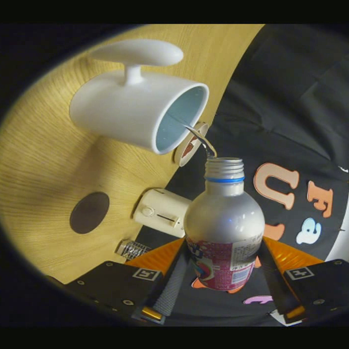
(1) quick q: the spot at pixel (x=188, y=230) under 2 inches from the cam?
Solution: No.
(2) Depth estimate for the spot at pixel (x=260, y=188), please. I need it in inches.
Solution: Roughly 29.1 inches.
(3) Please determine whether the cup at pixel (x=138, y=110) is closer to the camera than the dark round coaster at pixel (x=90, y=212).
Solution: Yes.
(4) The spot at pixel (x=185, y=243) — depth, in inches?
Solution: Roughly 5.2 inches.
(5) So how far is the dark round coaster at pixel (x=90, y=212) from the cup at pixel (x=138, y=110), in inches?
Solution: Roughly 8.7 inches.
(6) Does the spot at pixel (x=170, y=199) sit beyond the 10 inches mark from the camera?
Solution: Yes.
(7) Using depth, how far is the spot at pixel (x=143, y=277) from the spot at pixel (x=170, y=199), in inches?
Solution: Roughly 15.3 inches.
